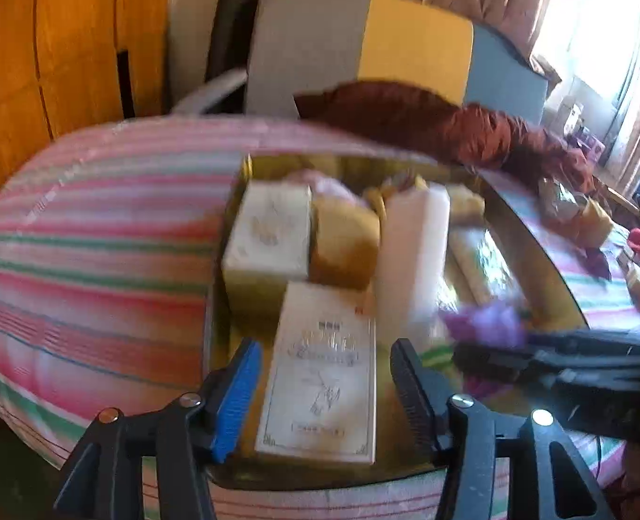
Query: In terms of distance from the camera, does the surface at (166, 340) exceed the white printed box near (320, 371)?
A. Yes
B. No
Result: A
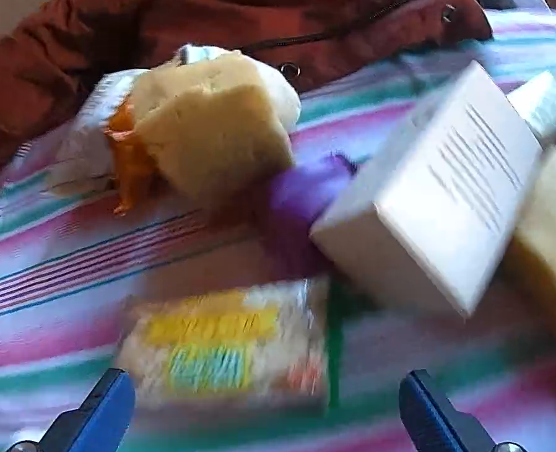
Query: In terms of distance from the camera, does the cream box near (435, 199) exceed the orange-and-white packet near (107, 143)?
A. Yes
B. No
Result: B
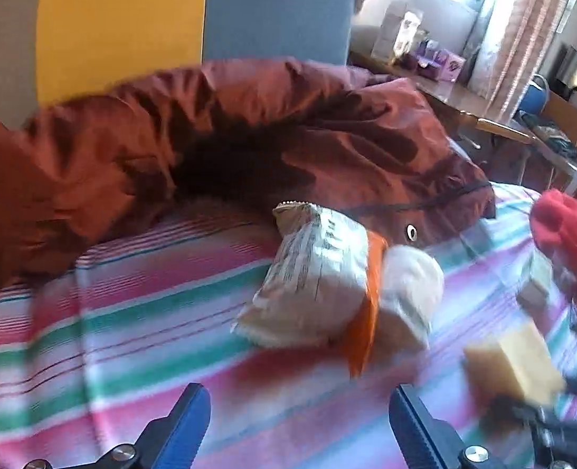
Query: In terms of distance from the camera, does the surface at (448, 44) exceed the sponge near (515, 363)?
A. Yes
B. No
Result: A
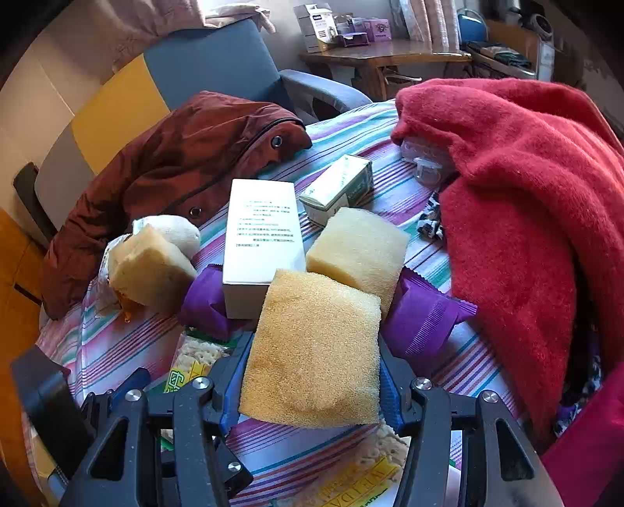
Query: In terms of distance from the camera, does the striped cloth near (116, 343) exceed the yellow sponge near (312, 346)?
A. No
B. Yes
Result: B
